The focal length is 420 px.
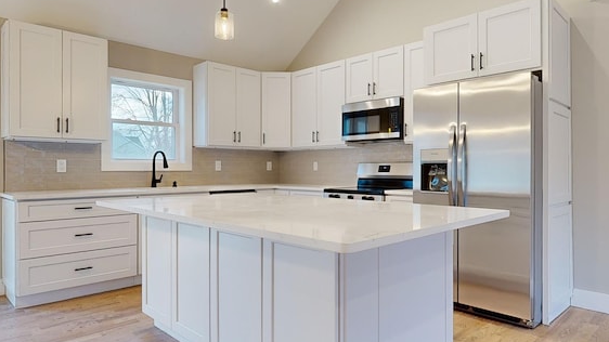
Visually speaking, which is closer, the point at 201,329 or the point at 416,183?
the point at 201,329

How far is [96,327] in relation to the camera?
9.28 feet

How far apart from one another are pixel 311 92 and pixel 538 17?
98.5 inches

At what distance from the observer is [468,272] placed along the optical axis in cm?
302

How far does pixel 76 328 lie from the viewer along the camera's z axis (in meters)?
2.82

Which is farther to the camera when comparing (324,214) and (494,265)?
(494,265)

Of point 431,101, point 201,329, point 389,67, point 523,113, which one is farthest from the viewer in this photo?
point 389,67

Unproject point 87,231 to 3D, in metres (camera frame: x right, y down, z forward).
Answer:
(-1.78, 0.49, 3.49)

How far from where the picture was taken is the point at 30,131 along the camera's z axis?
3431 mm

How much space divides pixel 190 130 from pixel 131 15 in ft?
4.31

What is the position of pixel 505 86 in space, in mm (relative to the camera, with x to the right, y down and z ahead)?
(1379, -583, 2803)

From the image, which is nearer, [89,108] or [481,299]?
[481,299]

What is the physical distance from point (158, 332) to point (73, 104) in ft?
7.00

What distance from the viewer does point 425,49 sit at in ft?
11.1

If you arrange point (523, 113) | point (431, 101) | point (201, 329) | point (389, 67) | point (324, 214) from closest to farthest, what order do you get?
1. point (324, 214)
2. point (201, 329)
3. point (523, 113)
4. point (431, 101)
5. point (389, 67)

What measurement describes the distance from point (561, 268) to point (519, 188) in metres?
0.76

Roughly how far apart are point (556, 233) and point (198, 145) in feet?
11.7

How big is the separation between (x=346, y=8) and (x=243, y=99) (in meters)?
1.62

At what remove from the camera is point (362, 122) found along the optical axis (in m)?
4.18

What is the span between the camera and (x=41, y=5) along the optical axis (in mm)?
3613

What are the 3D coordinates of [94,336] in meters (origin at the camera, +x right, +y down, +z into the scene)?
(-1.32, 1.04, 2.68)

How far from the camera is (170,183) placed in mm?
4593

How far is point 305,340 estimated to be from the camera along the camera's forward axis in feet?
5.41
